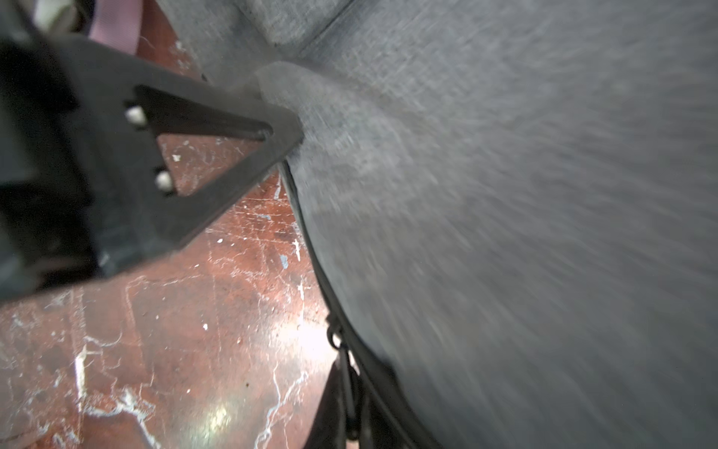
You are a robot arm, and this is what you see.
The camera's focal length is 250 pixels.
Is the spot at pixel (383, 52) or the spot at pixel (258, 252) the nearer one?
The spot at pixel (383, 52)
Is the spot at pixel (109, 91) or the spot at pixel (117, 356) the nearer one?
The spot at pixel (109, 91)
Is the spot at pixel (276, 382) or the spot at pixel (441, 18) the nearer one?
The spot at pixel (441, 18)
